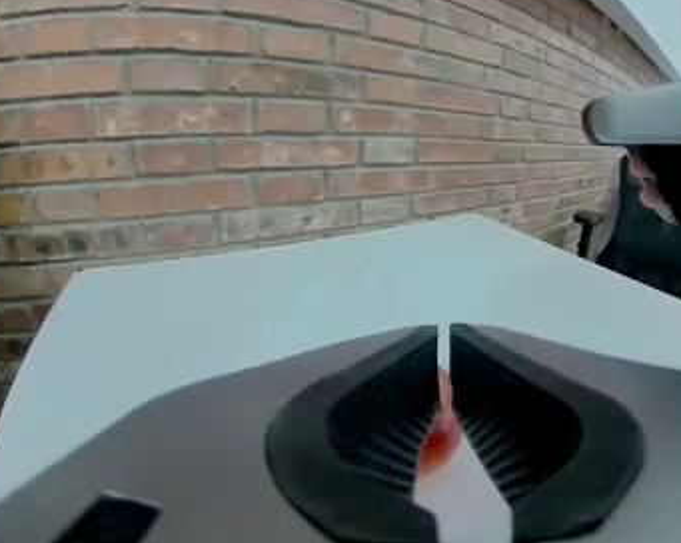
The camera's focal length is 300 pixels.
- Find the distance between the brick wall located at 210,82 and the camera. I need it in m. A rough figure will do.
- Estimated at 0.38 m.
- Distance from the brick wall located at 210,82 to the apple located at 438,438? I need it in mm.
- Roughly 476 mm.
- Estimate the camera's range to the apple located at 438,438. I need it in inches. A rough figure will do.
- I'd estimate 7 in.
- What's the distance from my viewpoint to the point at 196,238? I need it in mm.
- About 481 mm.
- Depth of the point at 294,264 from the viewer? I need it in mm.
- The depth is 482 mm.
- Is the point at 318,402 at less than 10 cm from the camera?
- Yes
